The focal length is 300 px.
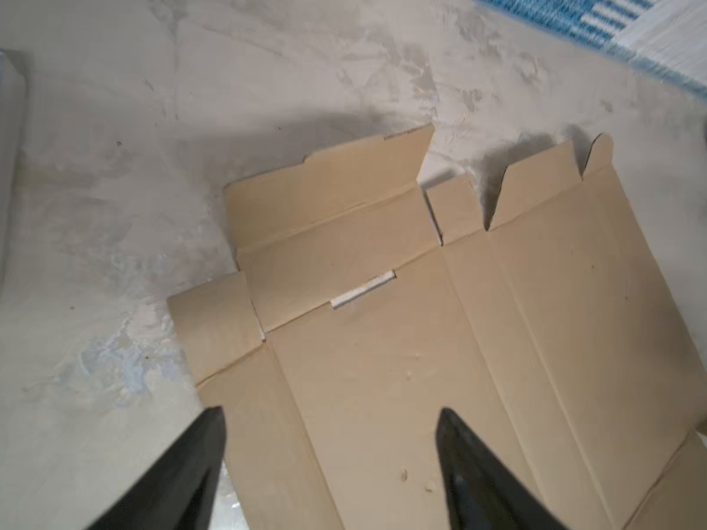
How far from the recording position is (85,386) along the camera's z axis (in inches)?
6.05

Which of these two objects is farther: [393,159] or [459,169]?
[459,169]

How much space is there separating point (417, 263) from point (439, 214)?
0.05 metres

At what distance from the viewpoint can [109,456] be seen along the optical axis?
6.08 inches

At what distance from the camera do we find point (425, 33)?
293mm

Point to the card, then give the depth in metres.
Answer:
[425,343], 0.241 metres

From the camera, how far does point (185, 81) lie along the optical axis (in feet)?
0.65

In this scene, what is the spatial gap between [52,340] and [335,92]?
24.9 cm

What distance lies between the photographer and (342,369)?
21.3 centimetres

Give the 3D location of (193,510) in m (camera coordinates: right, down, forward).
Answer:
(-0.043, 0.061, 0.077)

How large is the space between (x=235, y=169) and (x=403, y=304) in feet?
0.52

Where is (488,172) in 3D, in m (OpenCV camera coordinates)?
(0.128, -0.084, 0.297)

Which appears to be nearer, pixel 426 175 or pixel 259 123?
pixel 259 123

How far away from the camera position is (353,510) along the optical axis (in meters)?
0.20

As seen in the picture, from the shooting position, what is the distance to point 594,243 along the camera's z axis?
1.117 ft

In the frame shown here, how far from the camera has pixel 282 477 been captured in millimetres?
188

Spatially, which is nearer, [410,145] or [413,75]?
[410,145]

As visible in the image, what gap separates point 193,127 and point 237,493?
223 millimetres
